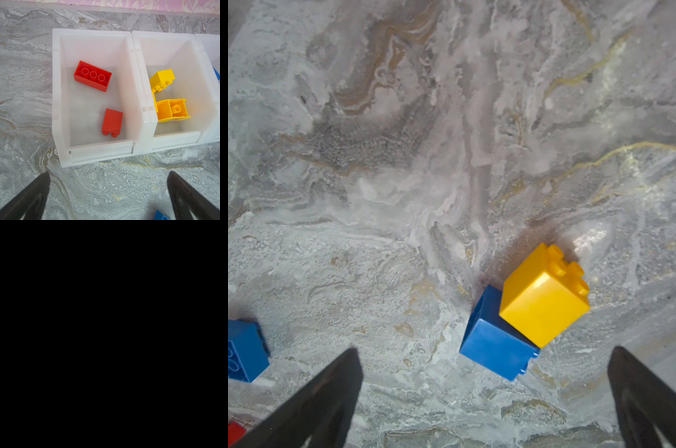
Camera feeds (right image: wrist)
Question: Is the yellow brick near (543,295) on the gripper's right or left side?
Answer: right

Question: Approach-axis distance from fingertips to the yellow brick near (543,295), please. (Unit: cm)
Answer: ~4.0 centimeters

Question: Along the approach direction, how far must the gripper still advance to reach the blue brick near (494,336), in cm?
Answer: ~4.1 centimeters

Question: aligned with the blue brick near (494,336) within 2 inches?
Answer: yes

